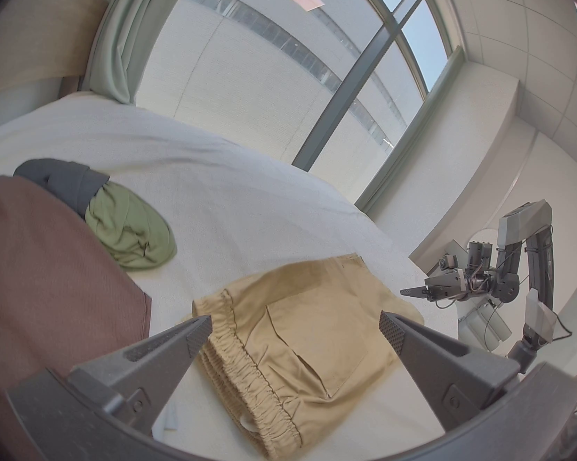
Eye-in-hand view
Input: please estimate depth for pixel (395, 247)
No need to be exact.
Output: 102 centimetres or so.
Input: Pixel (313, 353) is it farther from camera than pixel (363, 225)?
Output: no
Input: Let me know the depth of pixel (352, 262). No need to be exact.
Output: The depth is 46 centimetres.
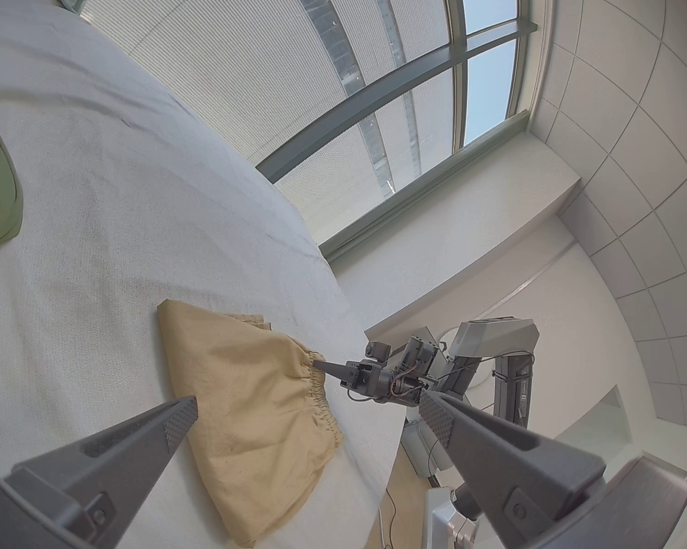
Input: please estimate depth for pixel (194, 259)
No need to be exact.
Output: 32 centimetres or so.
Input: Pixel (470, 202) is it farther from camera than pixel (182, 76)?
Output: yes
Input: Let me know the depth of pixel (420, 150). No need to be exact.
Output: The depth is 193 centimetres.
